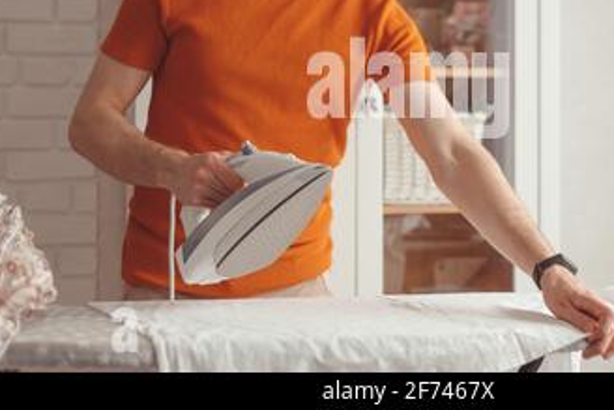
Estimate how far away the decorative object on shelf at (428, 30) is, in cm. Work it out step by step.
Edges: (430, 6), (430, 50)
Actual size ≈ 9.0 cm
Apparent size = 50 - 6 = 44 px
Focal length ≈ 1240 px
Distance from the camera = focal length * actual size / apparent size = 1240 * 9.0 / 44 = 253.6 cm
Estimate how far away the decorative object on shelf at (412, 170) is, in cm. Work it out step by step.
Edges: (383, 138), (482, 138)
Actual size ≈ 19.9 cm
Apparent size = 482 - 383 = 99 px
Distance from the camera = focal length * actual size / apparent size = 1240 * 19.9 / 99 = 249.3 cm
